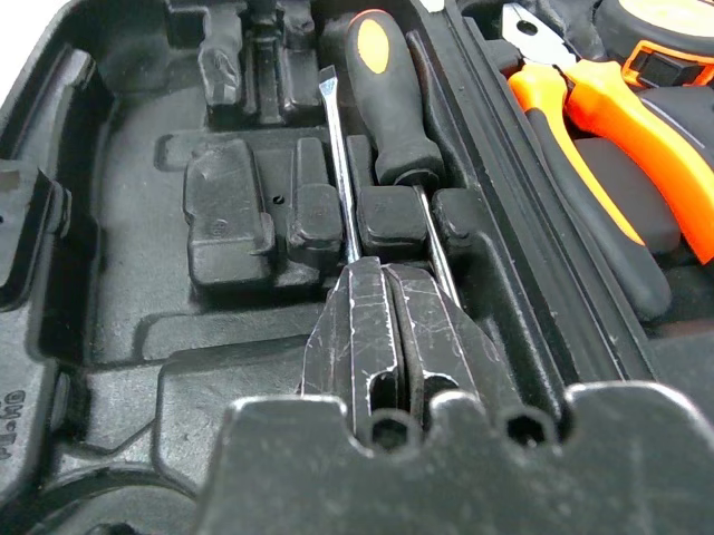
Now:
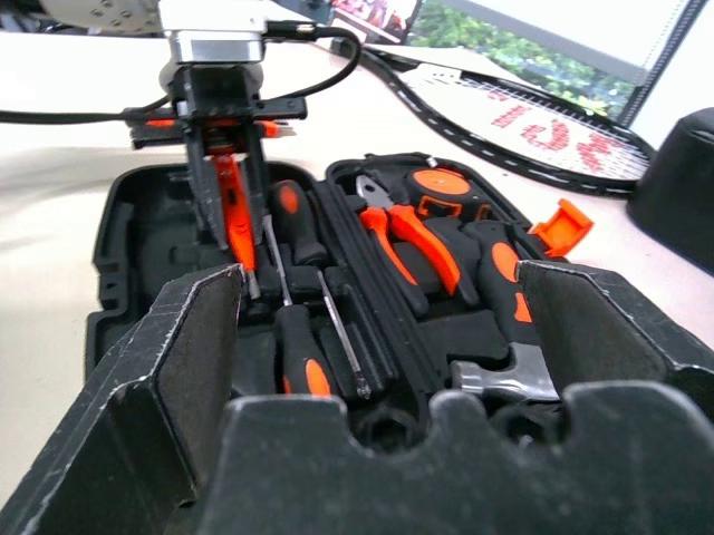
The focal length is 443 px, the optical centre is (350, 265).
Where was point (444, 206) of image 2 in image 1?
[684, 64]
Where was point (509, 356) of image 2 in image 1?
out of view
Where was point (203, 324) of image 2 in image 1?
on the gripper
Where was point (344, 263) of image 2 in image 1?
[476, 182]
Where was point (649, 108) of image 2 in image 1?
out of view
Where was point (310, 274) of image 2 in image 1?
[405, 206]
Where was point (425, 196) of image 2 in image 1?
[643, 43]
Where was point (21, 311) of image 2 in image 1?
out of view
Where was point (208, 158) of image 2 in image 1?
out of view
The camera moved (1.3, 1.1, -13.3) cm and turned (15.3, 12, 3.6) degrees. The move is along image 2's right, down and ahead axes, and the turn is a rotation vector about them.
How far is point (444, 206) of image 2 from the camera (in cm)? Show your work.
Match in image 1: (684, 64)
Lens distortion: small
Corrected for the turn = (684, 64) rotated by (-15.3, -12, -3.6) degrees = (531, 195)
Disparity in x = 531 - 444 = 87 px
Pixels from centre = 531 - 350 = 181 px
Depth = (focal length * move right - pixels from centre * move ahead) / disparity = (443 * 1.3 - 181 * (-13.3)) / 87 = (575.9 - (-2407.3)) / 87 = 2983.2 / 87 = 34.3 cm
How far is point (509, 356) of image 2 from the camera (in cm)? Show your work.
Match in image 1: out of view, so can't triangulate
Estimated depth: about 24.8 cm
